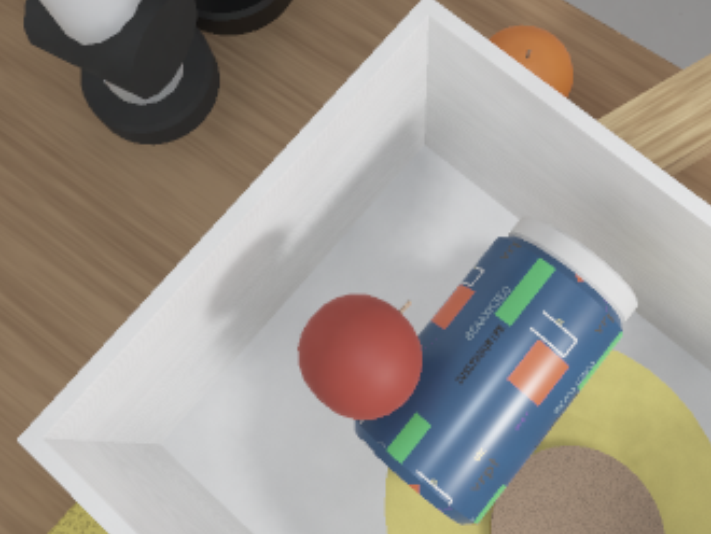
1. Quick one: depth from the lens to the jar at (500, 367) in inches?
about 19.4 in
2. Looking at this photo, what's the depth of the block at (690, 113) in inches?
about 24.6 in
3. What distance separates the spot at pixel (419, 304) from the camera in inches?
about 26.7 in
